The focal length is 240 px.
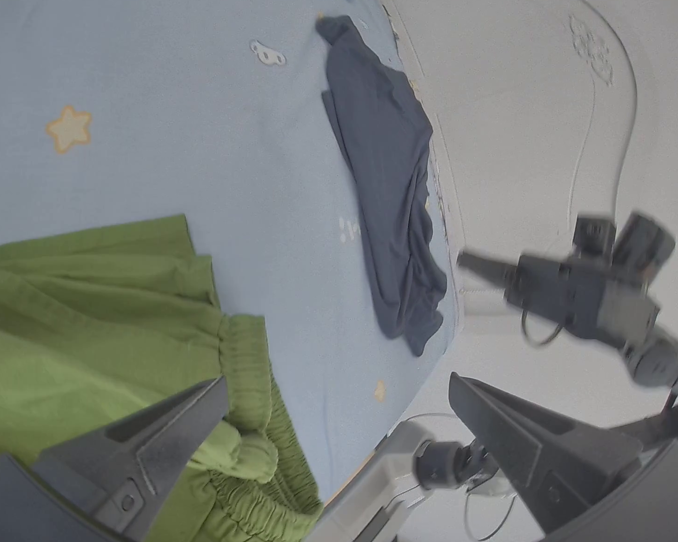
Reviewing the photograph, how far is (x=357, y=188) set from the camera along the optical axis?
32.6cm

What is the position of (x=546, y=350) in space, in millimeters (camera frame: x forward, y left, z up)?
(539, -591, -232)

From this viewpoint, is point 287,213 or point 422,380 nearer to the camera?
point 287,213

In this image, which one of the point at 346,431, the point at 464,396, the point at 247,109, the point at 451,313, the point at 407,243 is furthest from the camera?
the point at 451,313

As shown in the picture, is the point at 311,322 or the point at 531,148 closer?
the point at 311,322

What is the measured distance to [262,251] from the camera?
21.4 centimetres

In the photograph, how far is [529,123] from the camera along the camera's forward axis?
1.514 feet

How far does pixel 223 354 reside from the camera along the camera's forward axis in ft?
0.457

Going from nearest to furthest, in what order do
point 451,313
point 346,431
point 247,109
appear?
point 247,109 < point 346,431 < point 451,313

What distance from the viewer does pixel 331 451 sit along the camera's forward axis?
0.842 feet

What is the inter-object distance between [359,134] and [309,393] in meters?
0.358

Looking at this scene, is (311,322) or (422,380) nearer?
(311,322)

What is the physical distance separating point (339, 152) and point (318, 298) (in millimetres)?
203

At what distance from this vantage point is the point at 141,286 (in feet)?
0.412

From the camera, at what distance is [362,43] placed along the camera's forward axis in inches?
12.81

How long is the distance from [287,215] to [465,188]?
0.589 m

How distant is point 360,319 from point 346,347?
0.044 m

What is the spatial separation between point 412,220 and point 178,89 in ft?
1.334

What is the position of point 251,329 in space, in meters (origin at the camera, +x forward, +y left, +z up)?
(0.152, 0.057, -0.039)

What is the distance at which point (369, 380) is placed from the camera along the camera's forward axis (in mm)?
323

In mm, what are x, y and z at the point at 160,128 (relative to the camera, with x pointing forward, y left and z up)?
(145, 142, 111)

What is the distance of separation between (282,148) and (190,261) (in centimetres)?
16.3

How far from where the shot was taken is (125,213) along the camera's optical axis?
0.425 ft
